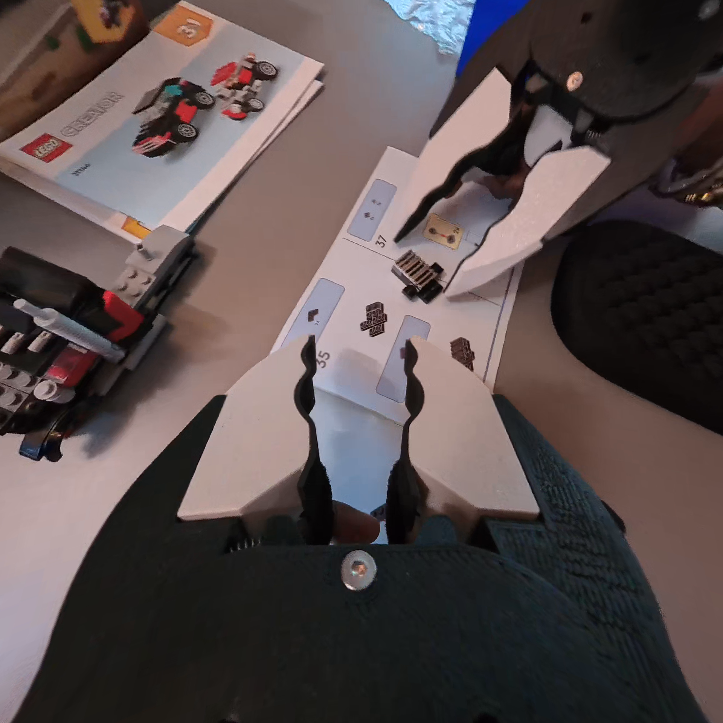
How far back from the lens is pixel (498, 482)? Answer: Its depth is about 67 mm.
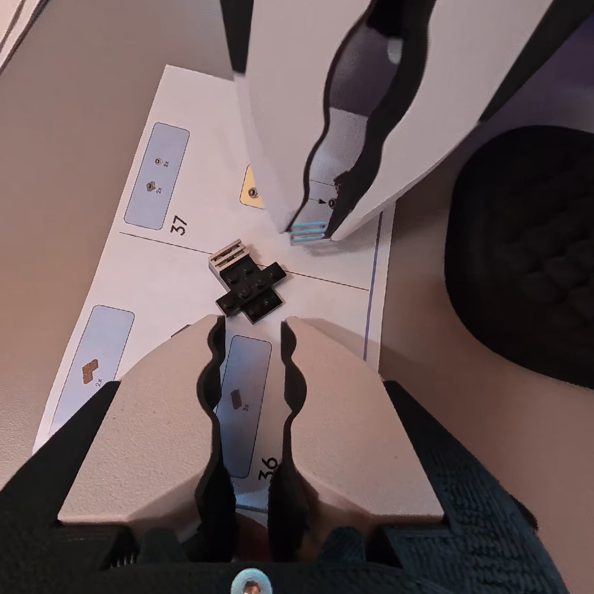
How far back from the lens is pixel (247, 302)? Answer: Its depth is about 150 mm.
